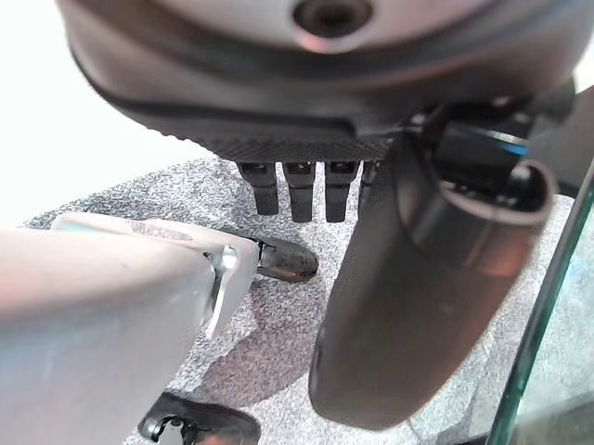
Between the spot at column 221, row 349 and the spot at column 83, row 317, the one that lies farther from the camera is the spot at column 221, row 349.
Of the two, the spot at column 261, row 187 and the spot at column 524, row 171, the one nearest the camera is the spot at column 524, row 171.
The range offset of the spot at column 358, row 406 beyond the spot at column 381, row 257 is 2.7 centimeters.
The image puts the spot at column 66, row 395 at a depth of 7.2 centimeters.
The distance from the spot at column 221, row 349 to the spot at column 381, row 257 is 48.7 centimeters.
